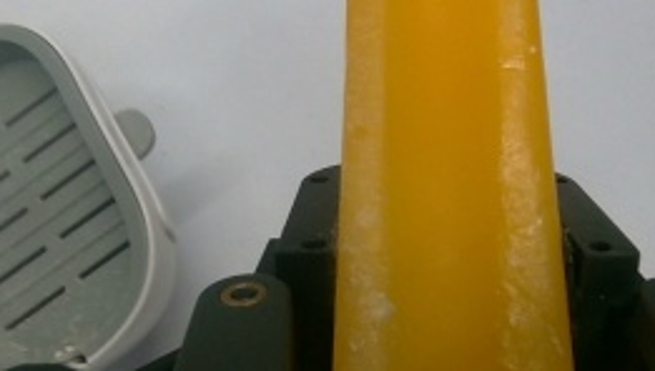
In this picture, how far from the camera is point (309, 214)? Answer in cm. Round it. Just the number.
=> 10
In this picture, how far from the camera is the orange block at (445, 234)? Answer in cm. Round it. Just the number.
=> 8
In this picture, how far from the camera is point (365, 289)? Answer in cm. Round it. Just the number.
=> 7
